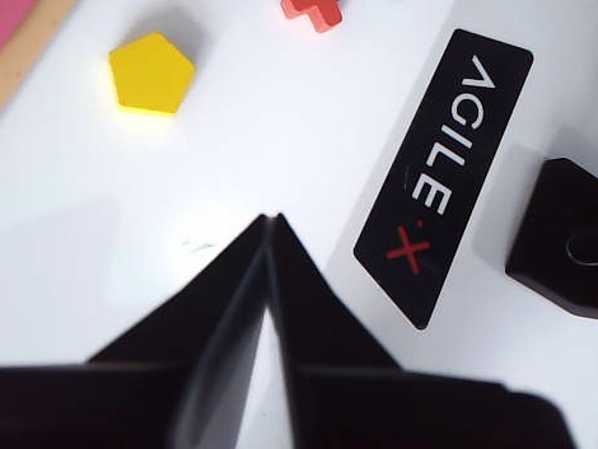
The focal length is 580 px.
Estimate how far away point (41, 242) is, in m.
0.241
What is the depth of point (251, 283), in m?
0.095
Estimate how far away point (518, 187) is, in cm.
38.4
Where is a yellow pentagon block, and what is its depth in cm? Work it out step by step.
Location: (153, 74)
Endpoints: (145, 35), (162, 114)
Size in pixels = √((162 − 145)² + (114 − 35)²) = 81 px
Physical size ≈ 3.6 cm
Depth = focal length × physical size ÷ size in pixels = 580 × 3.6 ÷ 81 = 25.8 cm
